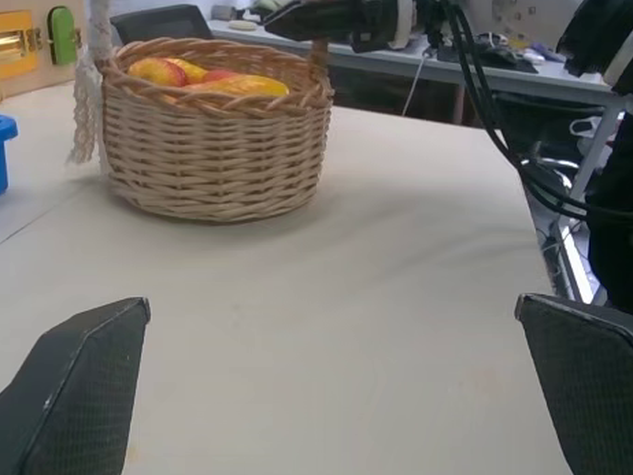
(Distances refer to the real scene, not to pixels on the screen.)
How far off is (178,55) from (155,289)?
0.875 ft

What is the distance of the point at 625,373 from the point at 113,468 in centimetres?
7.2

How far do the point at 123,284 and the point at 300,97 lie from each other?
0.182 m

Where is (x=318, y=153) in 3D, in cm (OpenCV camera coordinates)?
(0.1, -6.7, 44.2)

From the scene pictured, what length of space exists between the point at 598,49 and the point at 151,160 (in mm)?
323

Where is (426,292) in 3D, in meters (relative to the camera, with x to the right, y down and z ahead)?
(0.076, 0.039, 0.382)

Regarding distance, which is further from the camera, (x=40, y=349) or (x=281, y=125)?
(x=281, y=125)

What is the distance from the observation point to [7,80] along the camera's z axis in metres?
0.647

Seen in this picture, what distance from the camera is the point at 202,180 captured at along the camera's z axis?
15.43 inches

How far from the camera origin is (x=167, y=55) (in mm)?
495

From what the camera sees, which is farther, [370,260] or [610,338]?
[370,260]

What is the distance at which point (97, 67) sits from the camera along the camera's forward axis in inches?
15.64

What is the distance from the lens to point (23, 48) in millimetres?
658

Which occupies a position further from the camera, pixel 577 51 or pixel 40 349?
pixel 577 51

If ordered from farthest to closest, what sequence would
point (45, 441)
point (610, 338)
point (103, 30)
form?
point (103, 30) → point (610, 338) → point (45, 441)

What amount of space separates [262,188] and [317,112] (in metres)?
0.070

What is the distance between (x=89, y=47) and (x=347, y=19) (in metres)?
0.194

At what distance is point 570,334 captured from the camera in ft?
0.284

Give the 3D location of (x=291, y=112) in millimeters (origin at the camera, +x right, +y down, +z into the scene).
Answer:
(-19, -89, 393)

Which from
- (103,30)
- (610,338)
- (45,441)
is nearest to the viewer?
(45,441)

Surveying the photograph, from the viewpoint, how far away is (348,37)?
17.32 inches

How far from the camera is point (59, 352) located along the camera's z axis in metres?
0.068

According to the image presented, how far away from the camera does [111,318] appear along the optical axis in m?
0.081
